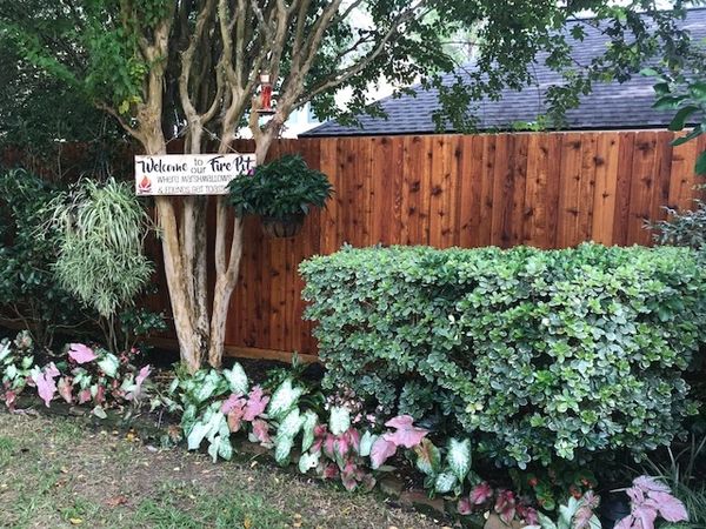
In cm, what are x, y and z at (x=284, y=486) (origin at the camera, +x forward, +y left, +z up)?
(327, 35, -114)

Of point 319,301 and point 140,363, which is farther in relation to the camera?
point 140,363

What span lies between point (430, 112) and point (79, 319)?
572cm

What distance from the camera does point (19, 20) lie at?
4.30 m

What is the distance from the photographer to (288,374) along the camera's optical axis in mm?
4156

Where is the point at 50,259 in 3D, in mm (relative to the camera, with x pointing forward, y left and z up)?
(4586, 2181, 38)

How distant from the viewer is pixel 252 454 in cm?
354

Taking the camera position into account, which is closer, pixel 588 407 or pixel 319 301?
pixel 588 407

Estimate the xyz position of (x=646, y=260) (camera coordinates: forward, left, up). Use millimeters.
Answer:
(2822, -1300, 18)

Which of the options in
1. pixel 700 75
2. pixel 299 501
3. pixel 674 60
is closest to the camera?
pixel 299 501

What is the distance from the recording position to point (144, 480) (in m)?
3.28

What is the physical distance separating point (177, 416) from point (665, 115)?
6.08 meters

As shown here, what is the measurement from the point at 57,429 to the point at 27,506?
974 millimetres

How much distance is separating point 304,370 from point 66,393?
1536 mm

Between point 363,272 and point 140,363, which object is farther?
point 140,363

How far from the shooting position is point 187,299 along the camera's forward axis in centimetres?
448

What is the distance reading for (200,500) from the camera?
3086 millimetres

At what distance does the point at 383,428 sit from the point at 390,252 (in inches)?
37.7

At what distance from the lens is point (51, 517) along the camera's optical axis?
2898 millimetres

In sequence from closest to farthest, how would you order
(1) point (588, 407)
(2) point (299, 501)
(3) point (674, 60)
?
1. (1) point (588, 407)
2. (2) point (299, 501)
3. (3) point (674, 60)

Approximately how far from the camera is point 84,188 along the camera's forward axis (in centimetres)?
443

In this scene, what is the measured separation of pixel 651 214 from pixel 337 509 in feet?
8.28

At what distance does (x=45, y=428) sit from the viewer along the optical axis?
3.91 metres
